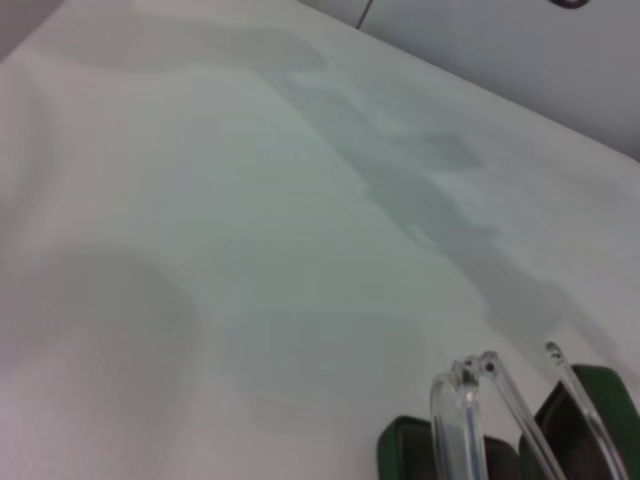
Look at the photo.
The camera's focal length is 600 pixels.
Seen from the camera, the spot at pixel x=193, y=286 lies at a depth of 11.4 inches.
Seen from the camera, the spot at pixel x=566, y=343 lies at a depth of 15.7 inches.
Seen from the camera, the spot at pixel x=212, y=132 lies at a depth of 15.2 inches.
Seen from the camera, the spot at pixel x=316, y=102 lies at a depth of 18.9 inches.
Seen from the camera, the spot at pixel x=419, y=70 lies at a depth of 24.6 inches.
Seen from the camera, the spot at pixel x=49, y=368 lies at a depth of 9.1 inches.
